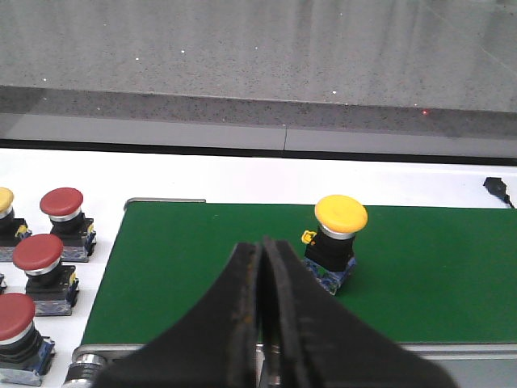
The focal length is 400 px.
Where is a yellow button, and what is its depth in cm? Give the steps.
Location: (340, 213)
Edge pixels: (315, 213), (367, 213)
Size in pixels = 367 − 315 = 52 px
Physical size ≈ 3.9 cm
Depth = focal length × physical size ÷ size in pixels = 400 × 3.9 ÷ 52 = 30.0 cm
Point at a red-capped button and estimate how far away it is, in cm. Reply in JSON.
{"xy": [60, 202], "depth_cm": 38.0}
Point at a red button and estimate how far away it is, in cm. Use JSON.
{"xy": [36, 252], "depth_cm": 33.1}
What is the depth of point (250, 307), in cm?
7.5
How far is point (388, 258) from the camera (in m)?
0.357
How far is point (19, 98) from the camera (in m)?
0.526
